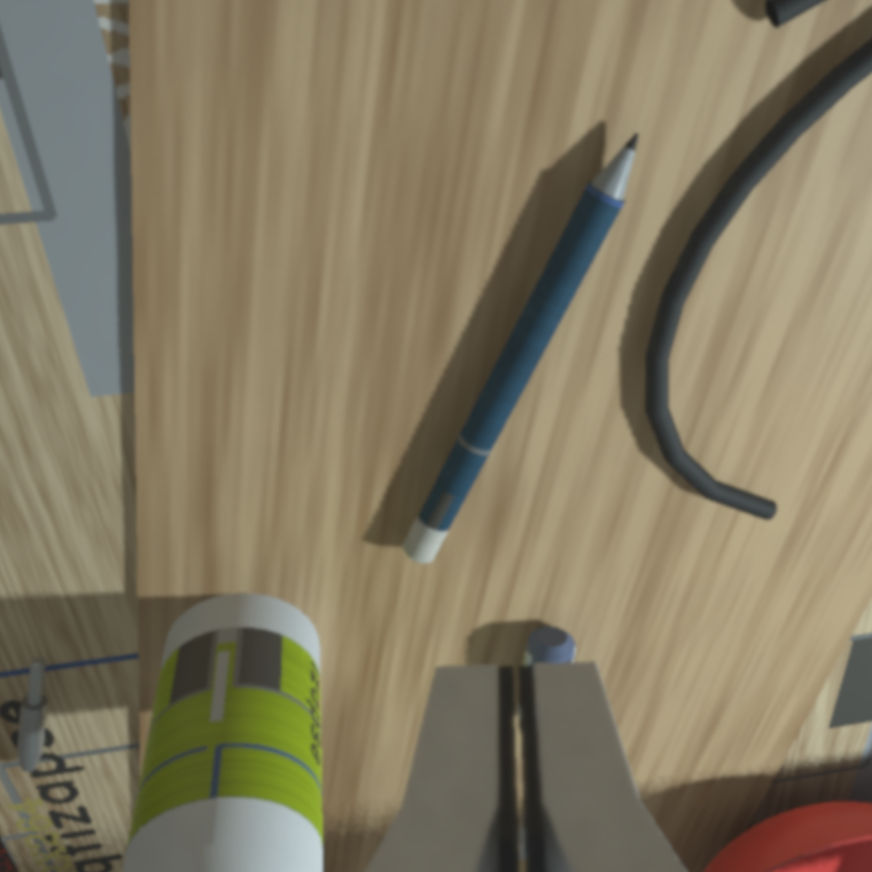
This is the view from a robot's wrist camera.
how far from the bottle are the gripper tips right now
Reply in plain English.
=> Estimated at 11.4 cm.
Robot, how far forward along the gripper's axis is the plug from your fingertips? Reply in plain English.
=> It's 12.2 cm.
If I want the fingers aimed exactly at the pen, how do I shift them without going forward? Reply in plain English.
=> Shift 0.3 cm to the right and 2.7 cm up.
Left/right offset of the plug with respect to the end effector? Reply in plain English.
=> I'd say 14.9 cm to the left.
up/down in my cam frame to face the plug
Reply in plain English.
=> I'd say down.
How far forward, along the gripper's axis, is the pen from the tips of the jaws? Reply in plain English.
=> Close to 11.5 cm.
